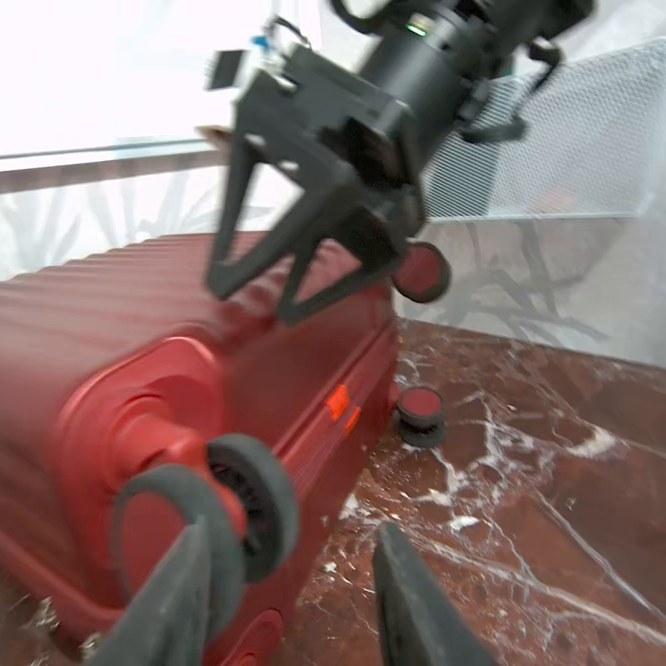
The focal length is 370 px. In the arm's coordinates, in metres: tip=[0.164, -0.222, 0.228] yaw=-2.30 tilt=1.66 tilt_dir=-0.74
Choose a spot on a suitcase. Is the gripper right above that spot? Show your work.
Suitcase: pixel (65, 378)
Going straight down, the gripper lands: below the image
Offset right in the image ~ -0.097 m
Offset up in the image ~ 0.074 m
Image right, in the arm's axes = (cos(yaw), sin(yaw)) = (cos(-2.30), sin(-2.30)) = (-0.666, -0.746)
Image up, in the arm's axes = (-sin(yaw), cos(yaw)) = (0.746, -0.666)
Move = offset right * image right + offset up * image up = -0.097 * (-0.666, -0.746) + 0.074 * (0.746, -0.666) = (0.120, 0.023) m
Target = tip + move = (0.164, -0.222) + (0.120, 0.023) = (0.284, -0.199) m
Length of the move = sqrt(0.120**2 + 0.023**2) = 0.122 m
Lined up (within 0.02 m)? 0.122 >= 0.02, so no
